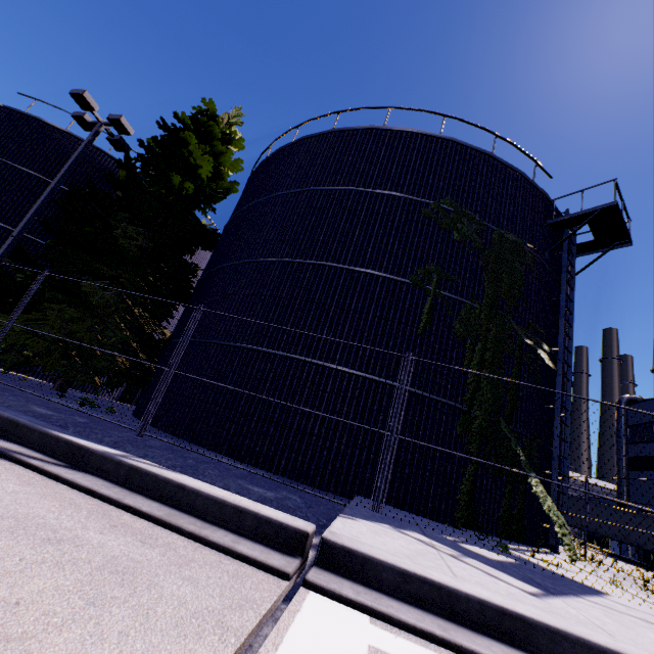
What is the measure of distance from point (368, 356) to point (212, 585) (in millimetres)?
7105

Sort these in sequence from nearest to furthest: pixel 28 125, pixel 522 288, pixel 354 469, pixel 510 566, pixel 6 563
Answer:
pixel 6 563 → pixel 510 566 → pixel 354 469 → pixel 522 288 → pixel 28 125

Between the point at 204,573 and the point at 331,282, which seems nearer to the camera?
the point at 204,573

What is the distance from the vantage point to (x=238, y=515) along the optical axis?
305 cm

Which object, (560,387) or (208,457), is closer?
(208,457)

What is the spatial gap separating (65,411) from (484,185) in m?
13.8

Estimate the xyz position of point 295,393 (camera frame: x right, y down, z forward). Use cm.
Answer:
(-82, 177, 864)

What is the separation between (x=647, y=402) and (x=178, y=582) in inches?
1844

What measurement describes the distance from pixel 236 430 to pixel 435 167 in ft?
34.9

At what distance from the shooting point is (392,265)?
989 cm

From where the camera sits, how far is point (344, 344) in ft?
29.5

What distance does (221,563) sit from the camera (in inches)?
95.0

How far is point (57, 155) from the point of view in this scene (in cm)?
1706

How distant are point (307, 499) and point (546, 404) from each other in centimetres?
877

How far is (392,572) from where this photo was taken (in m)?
2.73

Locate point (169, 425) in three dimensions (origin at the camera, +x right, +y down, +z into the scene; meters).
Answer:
(-4.65, 2.91, 9.64)

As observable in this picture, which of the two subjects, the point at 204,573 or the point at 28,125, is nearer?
the point at 204,573

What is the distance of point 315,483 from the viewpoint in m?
7.75

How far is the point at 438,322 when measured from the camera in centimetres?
939

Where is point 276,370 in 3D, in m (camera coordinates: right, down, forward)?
(-1.40, 1.20, 9.02)

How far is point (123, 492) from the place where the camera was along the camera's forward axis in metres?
3.09

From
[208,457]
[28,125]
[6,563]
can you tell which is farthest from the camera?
[28,125]

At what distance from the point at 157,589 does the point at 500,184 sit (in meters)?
13.8
